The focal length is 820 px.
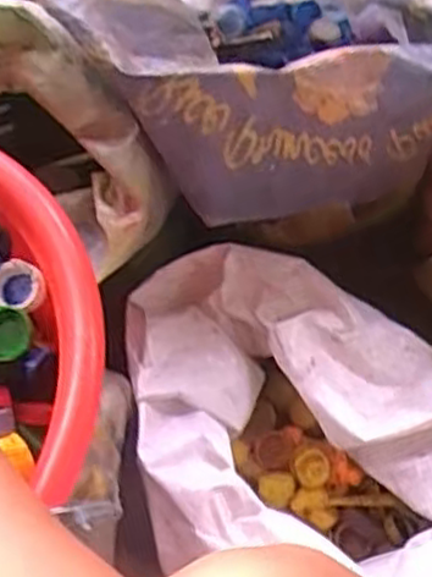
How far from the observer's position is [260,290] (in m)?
0.70

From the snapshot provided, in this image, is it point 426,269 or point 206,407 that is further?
point 426,269

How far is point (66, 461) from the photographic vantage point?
43.6cm

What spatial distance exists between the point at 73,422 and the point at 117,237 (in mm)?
245

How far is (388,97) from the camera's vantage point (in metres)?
0.58

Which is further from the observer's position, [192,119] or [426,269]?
[426,269]

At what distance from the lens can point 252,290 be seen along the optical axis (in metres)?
0.70

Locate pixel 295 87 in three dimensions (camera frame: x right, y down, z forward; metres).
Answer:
(0.057, -0.142, 0.574)

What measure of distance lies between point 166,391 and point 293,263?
15.2 cm

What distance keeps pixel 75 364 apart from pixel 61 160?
1.208 feet

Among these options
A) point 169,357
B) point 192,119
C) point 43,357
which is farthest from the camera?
point 169,357

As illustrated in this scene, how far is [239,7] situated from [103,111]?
27.2cm

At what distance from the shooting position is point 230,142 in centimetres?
62.7

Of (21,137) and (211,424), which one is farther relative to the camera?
(21,137)

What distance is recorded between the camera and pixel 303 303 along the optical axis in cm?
68.3

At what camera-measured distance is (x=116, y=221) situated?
64.9 centimetres

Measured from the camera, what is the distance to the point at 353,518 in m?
0.68

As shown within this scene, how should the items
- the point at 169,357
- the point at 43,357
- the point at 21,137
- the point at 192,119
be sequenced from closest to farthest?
the point at 43,357 < the point at 192,119 < the point at 169,357 < the point at 21,137

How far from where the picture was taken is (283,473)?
0.69m

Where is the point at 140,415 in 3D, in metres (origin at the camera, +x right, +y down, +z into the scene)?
(-0.057, 0.099, 0.648)

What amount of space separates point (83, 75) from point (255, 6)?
29.4cm

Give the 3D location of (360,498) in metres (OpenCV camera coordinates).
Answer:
(0.124, 0.180, 0.691)

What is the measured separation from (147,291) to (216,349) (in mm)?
91
